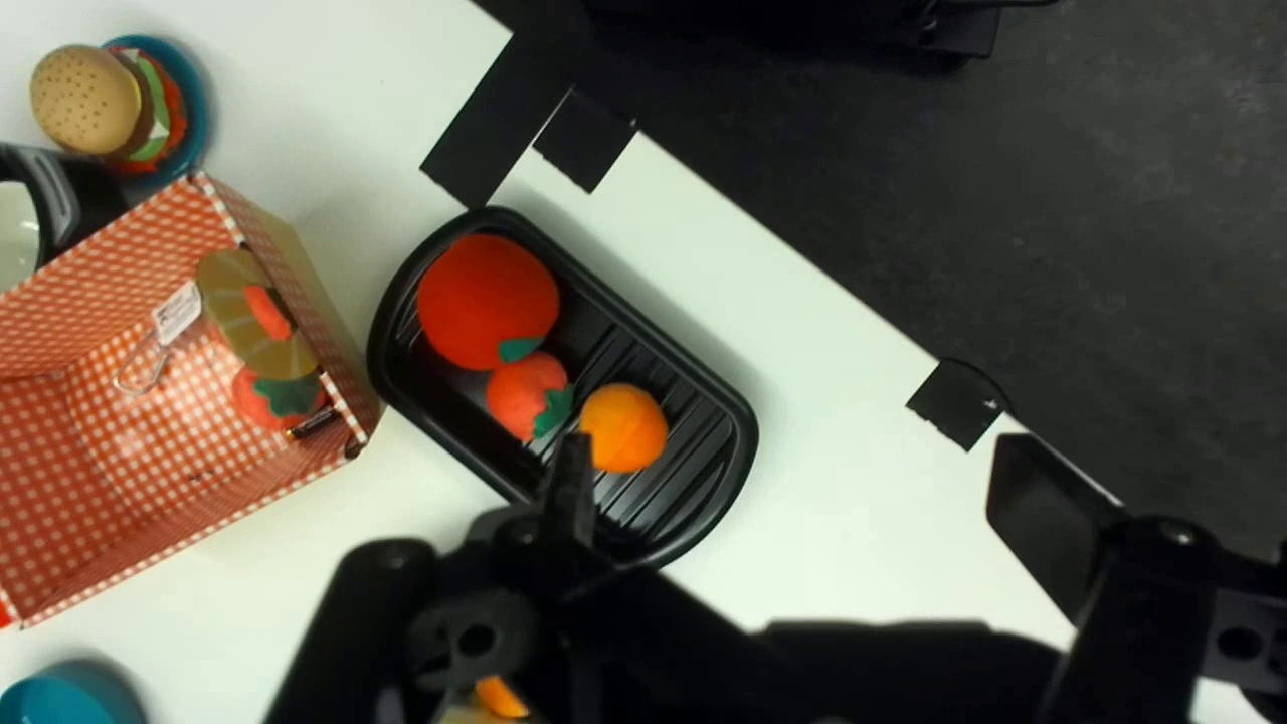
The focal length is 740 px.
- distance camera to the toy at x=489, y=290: 41.8 cm
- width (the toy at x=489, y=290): 7.9 cm
